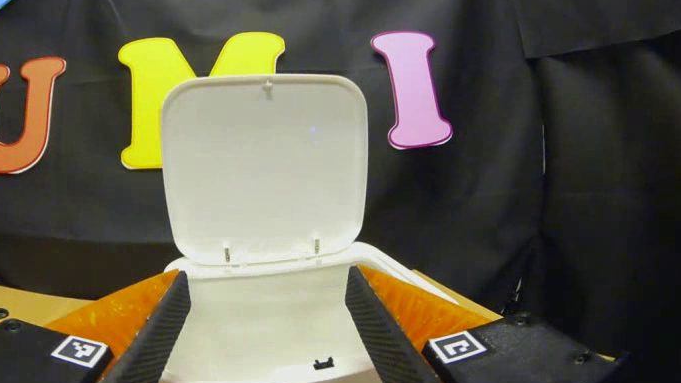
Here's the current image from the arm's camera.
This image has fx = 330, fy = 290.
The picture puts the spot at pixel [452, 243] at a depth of 717 mm.
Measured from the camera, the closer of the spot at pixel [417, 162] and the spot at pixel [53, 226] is the spot at pixel [53, 226].
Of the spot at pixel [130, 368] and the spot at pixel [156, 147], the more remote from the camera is the spot at pixel [156, 147].
